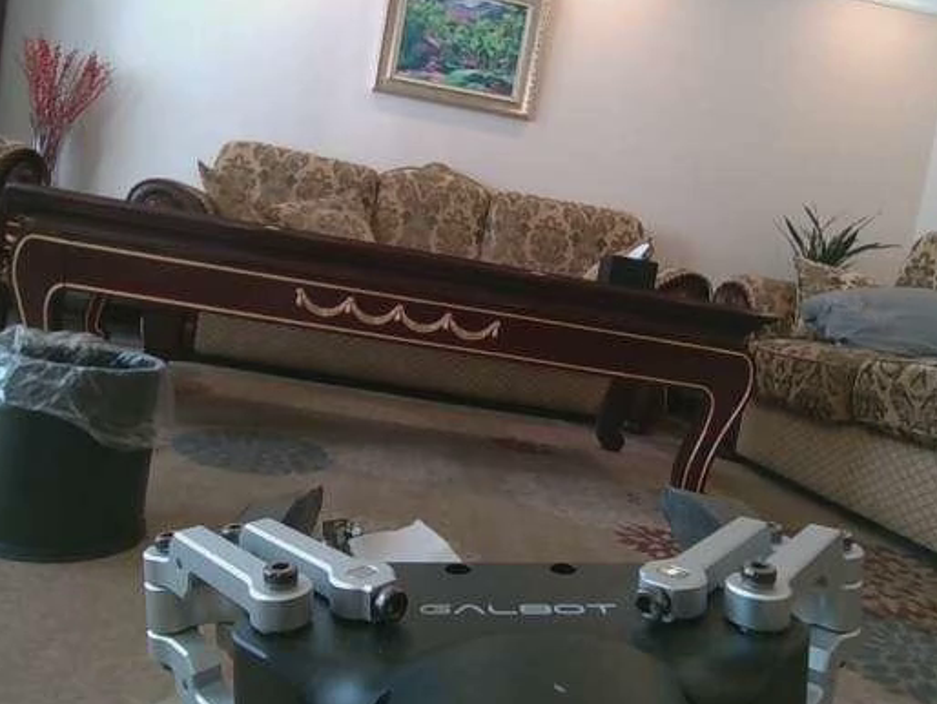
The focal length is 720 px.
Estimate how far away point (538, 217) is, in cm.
335.5
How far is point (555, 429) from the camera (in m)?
2.58
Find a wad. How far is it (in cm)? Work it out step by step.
Pixel: (403, 540)
Endpoints: (352, 541), (445, 541)
Span in pixels = 445 - 352 = 93 px
Actual span ≈ 13.9 cm
Distance = focal length * actual span / span in pixels = 720 * 13.9 / 93 = 107.6 cm
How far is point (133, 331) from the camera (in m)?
3.03
